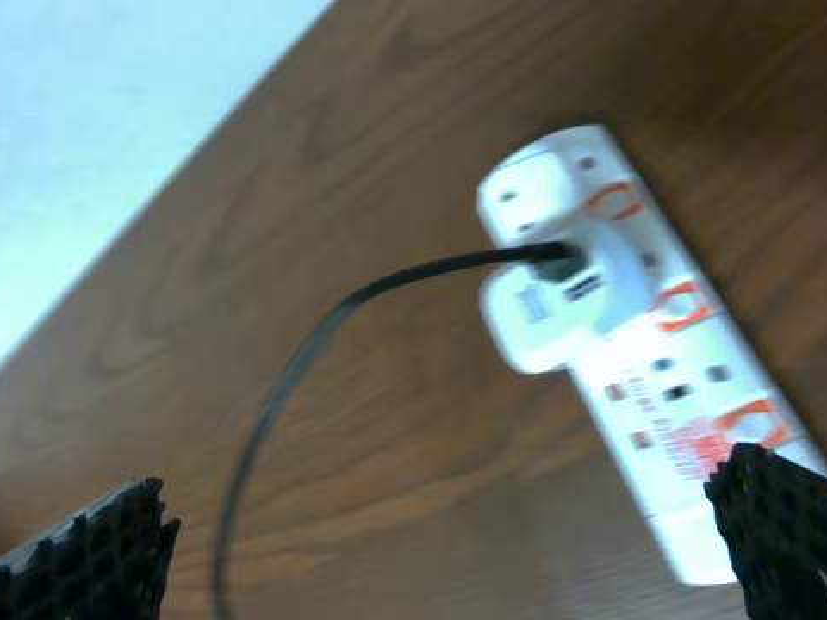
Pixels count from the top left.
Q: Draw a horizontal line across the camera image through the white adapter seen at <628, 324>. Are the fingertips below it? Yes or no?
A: Yes.
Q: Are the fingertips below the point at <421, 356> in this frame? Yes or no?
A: Yes.
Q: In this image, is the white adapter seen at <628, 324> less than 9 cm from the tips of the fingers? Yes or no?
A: No.
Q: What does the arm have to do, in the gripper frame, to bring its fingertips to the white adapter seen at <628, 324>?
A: 9.0 cm right, 3.7 cm down, 14.7 cm forward.
